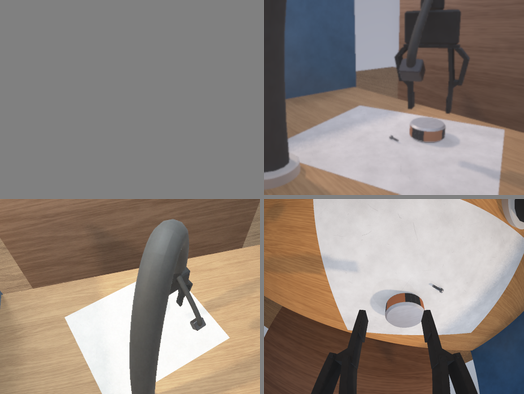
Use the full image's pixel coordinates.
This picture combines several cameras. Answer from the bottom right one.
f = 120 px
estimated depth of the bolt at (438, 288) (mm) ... 217
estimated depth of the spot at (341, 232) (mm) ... 153
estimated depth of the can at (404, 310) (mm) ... 220
